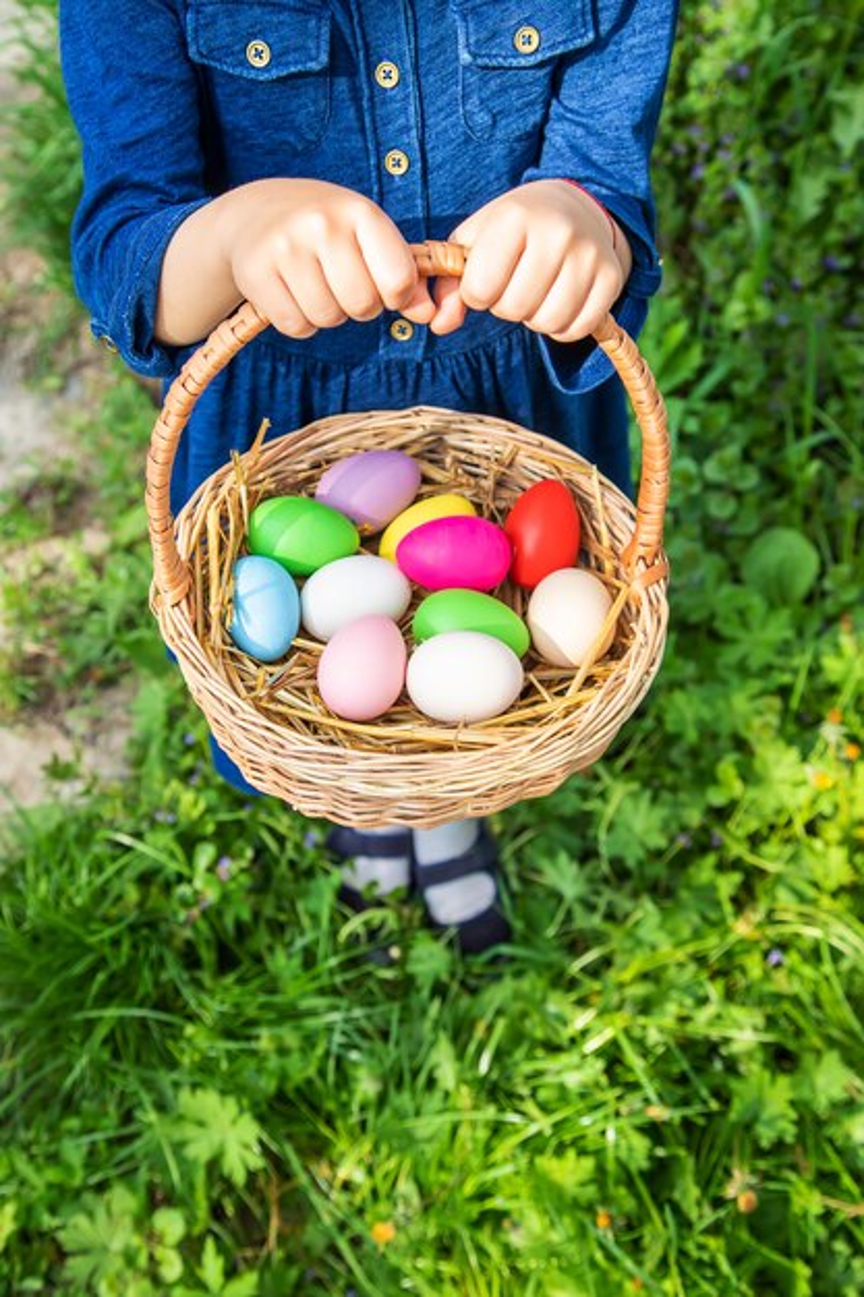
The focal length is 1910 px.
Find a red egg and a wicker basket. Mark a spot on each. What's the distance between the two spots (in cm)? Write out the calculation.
Red egg: pixel (543, 533), depth ≈ 98.0 cm
Wicker basket: pixel (405, 738), depth ≈ 93.6 cm
Difference in the image plane ≈ 12.5 cm
Depth difference = 98.0 - 93.6 = 4.4 cm
Total distance = √(difference in the image plane² + depth difference²) = √(12.5² + 4.4²) = 13.3 cm
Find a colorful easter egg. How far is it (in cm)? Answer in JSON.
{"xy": [471, 618], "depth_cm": 96.6}
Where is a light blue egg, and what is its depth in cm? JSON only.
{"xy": [264, 608], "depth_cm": 95.0}
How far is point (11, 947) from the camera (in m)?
1.202
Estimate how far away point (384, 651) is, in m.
0.945
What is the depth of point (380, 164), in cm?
93.8
